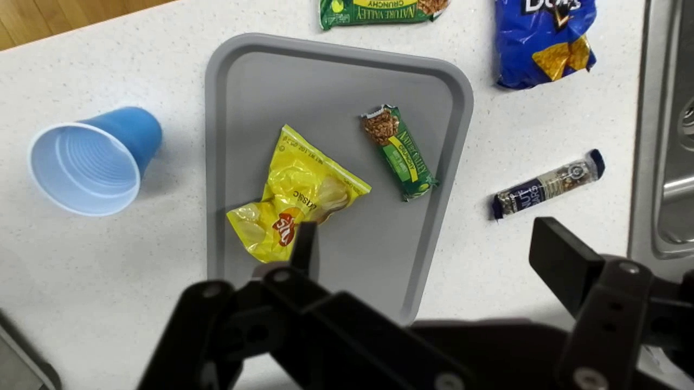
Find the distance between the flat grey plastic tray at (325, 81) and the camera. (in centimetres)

~45.2 centimetres.

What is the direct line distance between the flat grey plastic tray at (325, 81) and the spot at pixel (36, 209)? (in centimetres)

~39.1 centimetres.

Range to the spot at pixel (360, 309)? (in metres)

~0.091 metres.

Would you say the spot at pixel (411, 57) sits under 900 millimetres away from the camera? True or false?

True.

